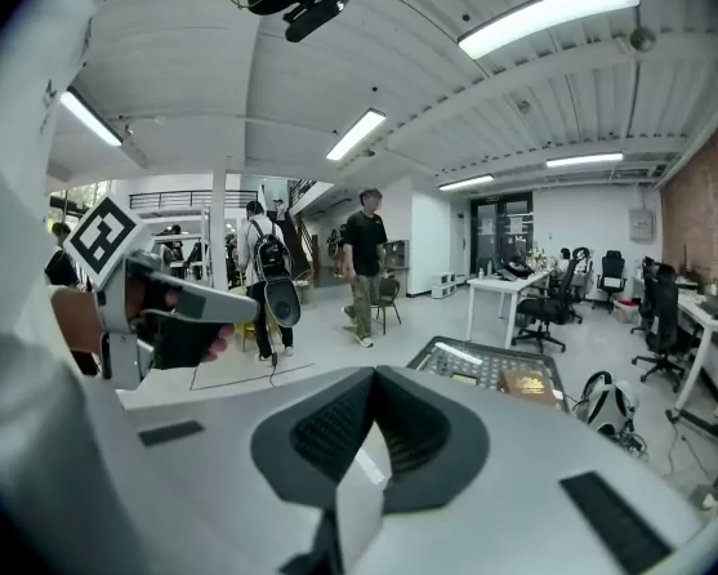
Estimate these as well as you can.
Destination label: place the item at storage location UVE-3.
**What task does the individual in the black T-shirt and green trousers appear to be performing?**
Walking across the room

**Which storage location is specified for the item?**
The specified storage location is UVE-3.

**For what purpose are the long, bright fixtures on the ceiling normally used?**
Illuminating the room

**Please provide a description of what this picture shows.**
The picture shows a wide-angle view from a gripper in a bright, white-walled office workspace, with several people, desks, black office chairs and a square black-and-white marker on a device at the left.

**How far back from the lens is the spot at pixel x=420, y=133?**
Around 6.8 ft.

